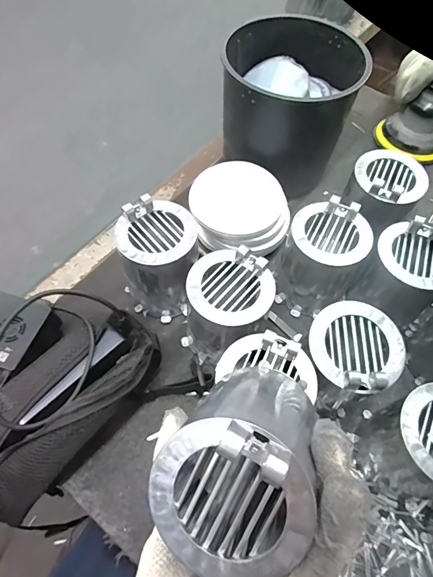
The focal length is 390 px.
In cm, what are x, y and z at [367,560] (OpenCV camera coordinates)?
(14.3, 25.7, 36.6)

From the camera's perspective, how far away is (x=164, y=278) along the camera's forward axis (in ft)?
1.348

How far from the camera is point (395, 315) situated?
462 mm

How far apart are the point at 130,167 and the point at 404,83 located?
46.0 cm

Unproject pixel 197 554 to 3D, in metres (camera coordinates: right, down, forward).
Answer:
(-0.010, 0.142, 0.207)

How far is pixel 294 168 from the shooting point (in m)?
0.549

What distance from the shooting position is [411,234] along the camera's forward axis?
0.431 m

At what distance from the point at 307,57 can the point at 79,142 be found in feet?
1.302

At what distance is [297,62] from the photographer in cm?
52.5

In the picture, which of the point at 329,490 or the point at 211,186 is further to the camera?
the point at 211,186

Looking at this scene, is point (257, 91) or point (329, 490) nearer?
point (329, 490)

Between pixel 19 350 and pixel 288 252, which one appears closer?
pixel 19 350

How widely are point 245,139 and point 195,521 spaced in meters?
0.451

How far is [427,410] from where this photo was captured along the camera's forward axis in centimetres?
33.4

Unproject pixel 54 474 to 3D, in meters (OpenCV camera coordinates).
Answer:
(-0.147, 0.169, 0.352)

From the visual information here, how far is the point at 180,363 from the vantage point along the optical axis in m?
0.457

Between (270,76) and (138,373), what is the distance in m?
0.431

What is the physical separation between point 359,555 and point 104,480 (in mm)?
256

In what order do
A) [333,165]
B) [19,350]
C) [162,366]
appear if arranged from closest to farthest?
1. [19,350]
2. [162,366]
3. [333,165]

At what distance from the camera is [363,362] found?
35.2 centimetres

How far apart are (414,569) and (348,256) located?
1.002 ft

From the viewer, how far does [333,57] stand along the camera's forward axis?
0.529 metres

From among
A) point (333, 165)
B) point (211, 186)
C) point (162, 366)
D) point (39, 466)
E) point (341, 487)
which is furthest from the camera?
point (333, 165)
